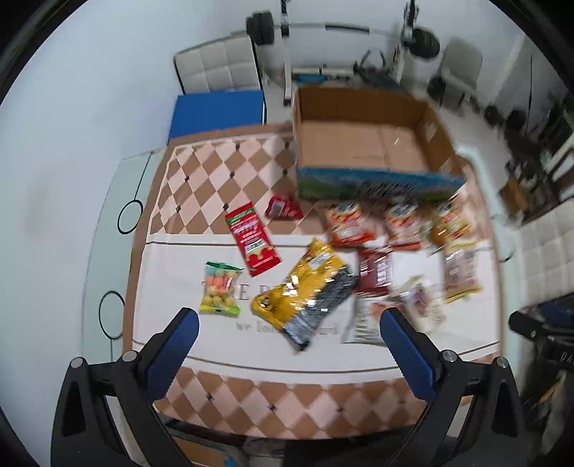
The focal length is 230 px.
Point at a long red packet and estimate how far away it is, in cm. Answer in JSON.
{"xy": [260, 255], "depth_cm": 40.7}
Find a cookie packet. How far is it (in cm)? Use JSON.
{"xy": [461, 279], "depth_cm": 34.9}
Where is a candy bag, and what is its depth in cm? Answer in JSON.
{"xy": [222, 276], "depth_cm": 39.5}
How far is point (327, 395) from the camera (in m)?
0.315
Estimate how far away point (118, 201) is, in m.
0.495
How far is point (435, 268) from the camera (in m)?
0.376
